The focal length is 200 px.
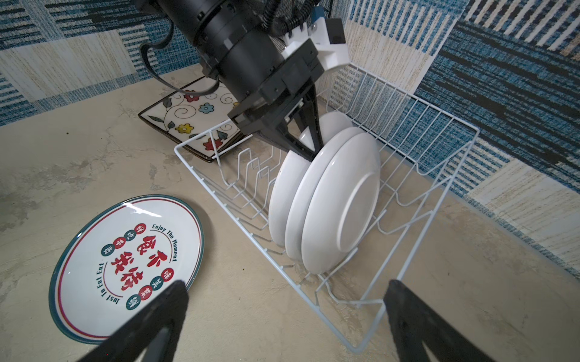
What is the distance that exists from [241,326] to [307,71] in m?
0.317

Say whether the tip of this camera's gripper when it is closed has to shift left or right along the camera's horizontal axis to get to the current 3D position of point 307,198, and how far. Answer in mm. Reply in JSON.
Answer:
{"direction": "right", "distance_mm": 22}

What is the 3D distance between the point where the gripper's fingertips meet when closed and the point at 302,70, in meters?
0.150

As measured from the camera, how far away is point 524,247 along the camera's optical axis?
39.7 centimetres

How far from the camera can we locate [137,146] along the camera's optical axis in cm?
45.9

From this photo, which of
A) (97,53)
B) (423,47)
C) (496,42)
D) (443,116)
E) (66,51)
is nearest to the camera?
(496,42)

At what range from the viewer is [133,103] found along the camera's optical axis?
53.9 cm

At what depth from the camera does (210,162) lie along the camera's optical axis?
408 mm

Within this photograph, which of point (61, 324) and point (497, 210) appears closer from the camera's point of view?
point (61, 324)

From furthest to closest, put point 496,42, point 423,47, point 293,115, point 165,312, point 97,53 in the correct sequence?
point 97,53 > point 423,47 > point 496,42 > point 293,115 > point 165,312

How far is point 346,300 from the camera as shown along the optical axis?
0.320 metres

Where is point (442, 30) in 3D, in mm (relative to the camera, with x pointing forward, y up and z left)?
(370, 252, -283)

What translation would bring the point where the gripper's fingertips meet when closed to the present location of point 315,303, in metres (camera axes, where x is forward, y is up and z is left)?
(0.220, -0.129, -0.044)

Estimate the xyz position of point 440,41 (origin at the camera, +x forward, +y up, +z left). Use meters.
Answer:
(0.379, 0.239, -0.286)

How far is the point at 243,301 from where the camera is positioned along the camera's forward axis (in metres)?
0.309

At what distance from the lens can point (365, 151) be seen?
0.821 feet

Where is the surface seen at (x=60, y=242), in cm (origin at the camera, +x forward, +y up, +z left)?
(33.3, -9.8, 37.0)

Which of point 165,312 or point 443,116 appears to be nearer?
point 165,312

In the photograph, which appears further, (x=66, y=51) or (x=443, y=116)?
(x=66, y=51)

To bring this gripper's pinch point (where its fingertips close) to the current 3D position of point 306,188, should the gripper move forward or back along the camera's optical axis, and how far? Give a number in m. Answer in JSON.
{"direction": "forward", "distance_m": 0.126}

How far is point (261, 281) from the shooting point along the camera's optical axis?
326mm

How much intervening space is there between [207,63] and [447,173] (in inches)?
21.34

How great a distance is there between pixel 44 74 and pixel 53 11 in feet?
0.473

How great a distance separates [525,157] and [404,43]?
297 millimetres

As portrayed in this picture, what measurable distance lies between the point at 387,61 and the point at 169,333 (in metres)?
0.558

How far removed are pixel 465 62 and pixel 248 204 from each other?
1.531 ft

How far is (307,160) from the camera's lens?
23.5 cm
